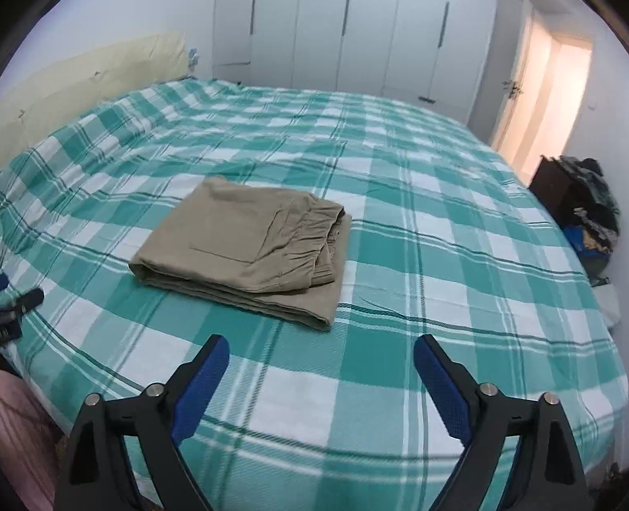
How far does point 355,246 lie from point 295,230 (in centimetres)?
9.4

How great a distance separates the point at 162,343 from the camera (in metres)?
0.247

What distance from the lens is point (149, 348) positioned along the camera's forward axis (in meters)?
0.239

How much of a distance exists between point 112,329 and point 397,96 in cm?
248.3

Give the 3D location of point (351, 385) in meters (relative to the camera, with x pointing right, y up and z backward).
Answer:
(0.038, -0.133, -0.231)

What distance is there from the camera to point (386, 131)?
0.808 metres

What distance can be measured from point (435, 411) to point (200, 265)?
1.097 ft

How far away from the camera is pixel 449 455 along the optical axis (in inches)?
6.49

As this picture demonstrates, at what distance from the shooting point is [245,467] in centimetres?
15.7

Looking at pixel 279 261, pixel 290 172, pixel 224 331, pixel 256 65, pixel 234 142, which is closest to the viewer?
pixel 224 331

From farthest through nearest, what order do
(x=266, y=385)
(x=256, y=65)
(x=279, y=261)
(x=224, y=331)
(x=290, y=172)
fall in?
(x=256, y=65) > (x=290, y=172) > (x=279, y=261) > (x=224, y=331) > (x=266, y=385)

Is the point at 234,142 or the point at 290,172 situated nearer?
the point at 290,172

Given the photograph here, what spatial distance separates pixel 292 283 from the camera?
0.969ft

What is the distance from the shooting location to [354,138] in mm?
714

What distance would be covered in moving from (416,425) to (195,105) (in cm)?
139.7

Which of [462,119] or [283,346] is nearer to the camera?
[283,346]

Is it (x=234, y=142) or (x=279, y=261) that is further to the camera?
(x=234, y=142)

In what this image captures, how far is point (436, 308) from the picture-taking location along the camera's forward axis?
1.015 ft

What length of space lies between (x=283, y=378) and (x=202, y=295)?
152 mm

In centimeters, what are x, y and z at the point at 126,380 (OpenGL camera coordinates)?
(-22.2, -14.2, -20.3)

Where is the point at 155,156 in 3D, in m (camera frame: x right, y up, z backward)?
(-0.469, 0.297, -0.588)

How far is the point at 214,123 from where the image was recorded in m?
0.809

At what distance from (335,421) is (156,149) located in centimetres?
83.9
